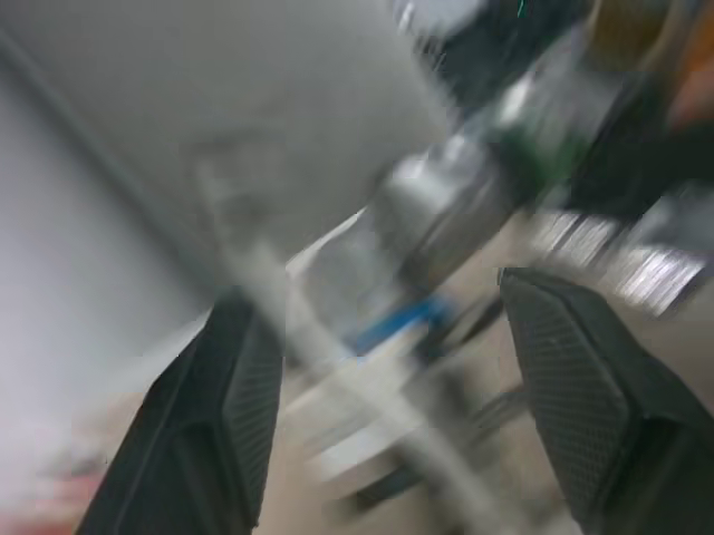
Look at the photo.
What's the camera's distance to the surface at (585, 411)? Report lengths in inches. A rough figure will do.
It's 3 inches away.
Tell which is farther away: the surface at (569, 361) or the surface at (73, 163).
The surface at (73, 163) is further.
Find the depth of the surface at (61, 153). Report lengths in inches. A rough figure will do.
Close to 33 inches.
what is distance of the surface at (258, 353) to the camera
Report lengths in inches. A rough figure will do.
Its depth is about 3 inches.
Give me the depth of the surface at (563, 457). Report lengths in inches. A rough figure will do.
Roughly 3 inches from the viewpoint.
